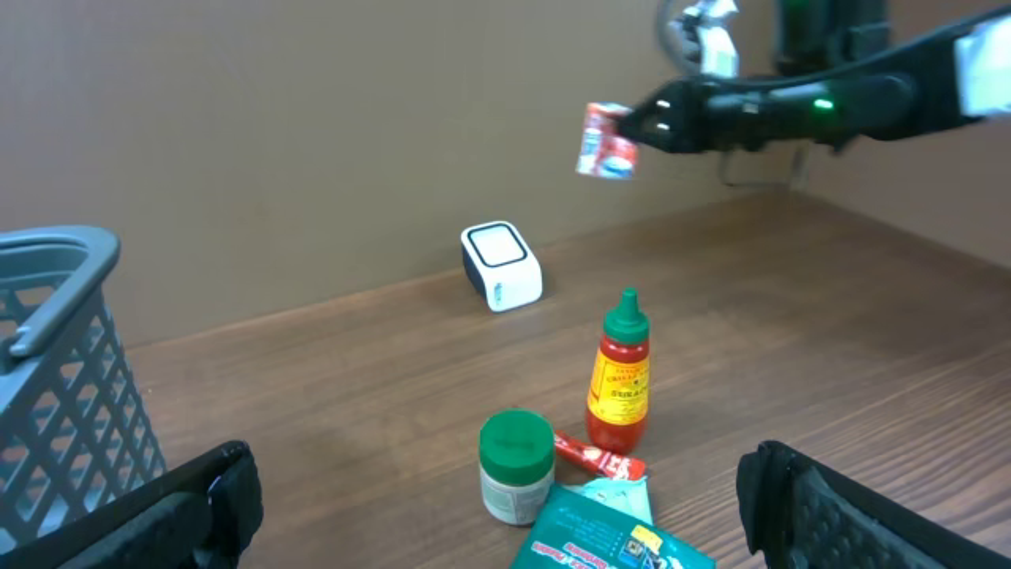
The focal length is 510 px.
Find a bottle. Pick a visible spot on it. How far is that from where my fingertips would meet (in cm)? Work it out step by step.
Where the fingertips would meet: pixel (501, 467), depth ≈ 9.5 cm
Bottle: pixel (620, 384), depth ≈ 47.1 cm
Forward = object depth − fingertip depth = 47.1 − 9.5 = 37.6 cm
Right of the fingertips ≈ 10.5 cm
Down from the fingertips ≈ 5.7 cm
Total distance = √(forward² + right² + down²) = √(37.6² + 10.5² + 5.7²) = 39.5 cm
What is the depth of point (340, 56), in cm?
63.6
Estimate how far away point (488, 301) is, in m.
0.724
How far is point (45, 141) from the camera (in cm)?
55.3
